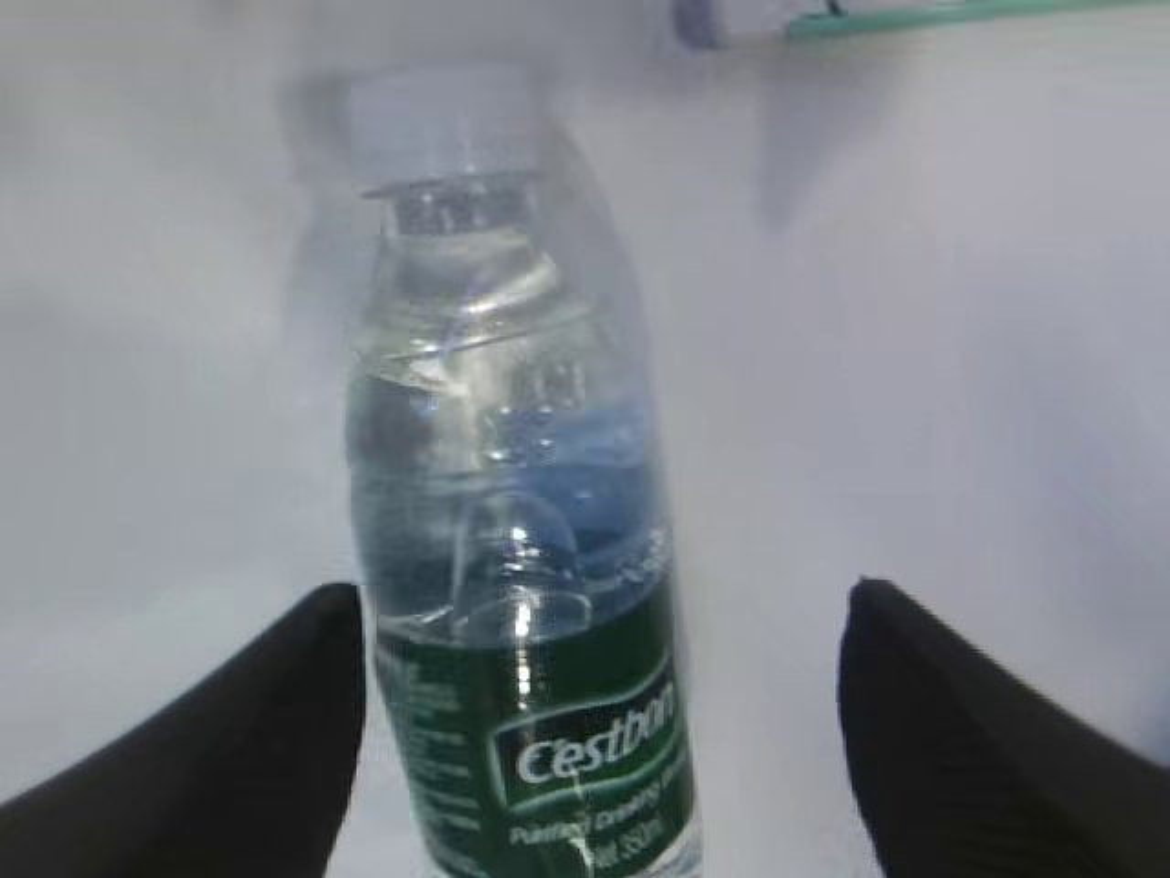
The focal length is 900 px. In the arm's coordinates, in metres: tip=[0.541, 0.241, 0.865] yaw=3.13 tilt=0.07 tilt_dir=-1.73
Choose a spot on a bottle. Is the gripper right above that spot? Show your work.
Bottle: at (514, 531)
Going straight down, the gripper lands at: (598, 516)
Error right in the image: about -0.015 m
Error up in the image: about 0.000 m
Image right, in the arm's axes = (cos(yaw), sin(yaw)) = (cos(3.13), sin(3.13)) = (-1.000, 0.012)
Image up, in the arm's axes = (-sin(yaw), cos(yaw)) = (-0.012, -1.000)
Move = error right * image right + error up * image up = -0.015 * (-1.000, 0.012) + 0.000 * (-0.012, -1.000) = (0.015, 0.000) m
New position = tip + move = (0.541, 0.241) + (0.015, 0.000) = (0.556, 0.241) m
Distance to move = sqrt(0.015^2 + 0.000^2) = 0.015 m
Lined up (within 0.02 m)? 0.015 < 0.02, so yes
